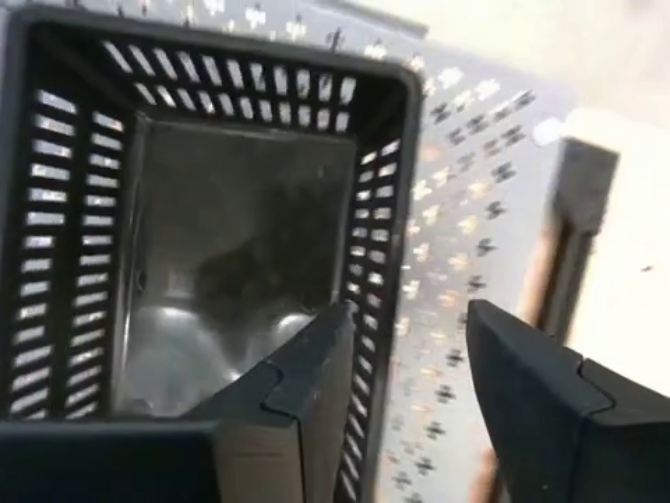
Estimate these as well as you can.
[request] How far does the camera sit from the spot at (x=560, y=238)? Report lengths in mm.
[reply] Looks like 325 mm.
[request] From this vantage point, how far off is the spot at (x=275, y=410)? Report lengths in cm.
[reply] It's roughly 6.1 cm from the lens.
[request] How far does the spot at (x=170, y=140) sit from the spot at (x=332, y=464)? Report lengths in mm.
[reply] Roughly 292 mm.
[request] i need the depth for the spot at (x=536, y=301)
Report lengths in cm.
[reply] About 32.8 cm.
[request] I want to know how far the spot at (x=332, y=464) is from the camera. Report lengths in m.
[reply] 0.082 m.
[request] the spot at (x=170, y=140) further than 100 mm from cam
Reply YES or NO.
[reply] YES
